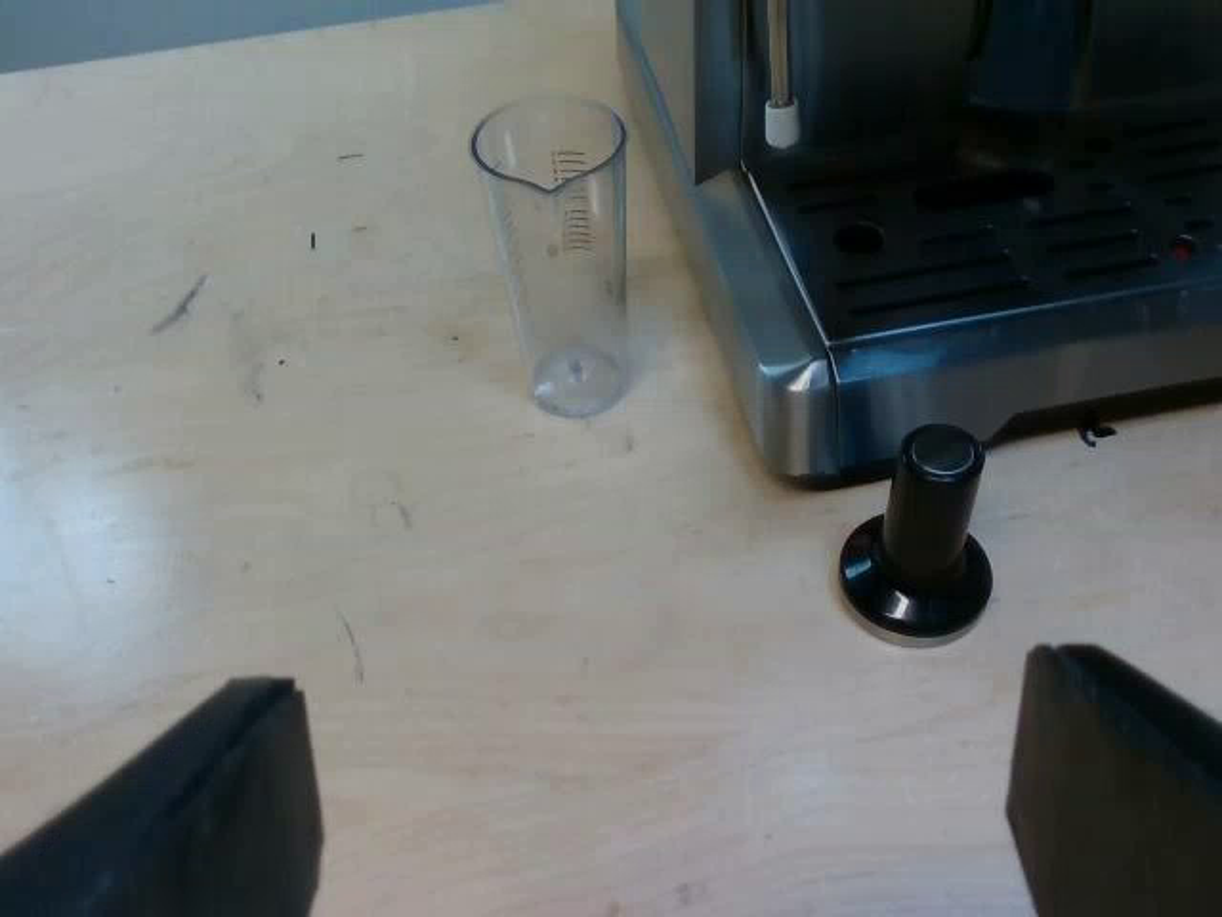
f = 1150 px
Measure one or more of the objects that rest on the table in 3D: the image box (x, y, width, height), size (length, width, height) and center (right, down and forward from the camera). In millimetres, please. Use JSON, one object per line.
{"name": "black coffee tamper", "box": [840, 424, 153, 222], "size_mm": [48, 35, 70], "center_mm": [99, 25, 363]}

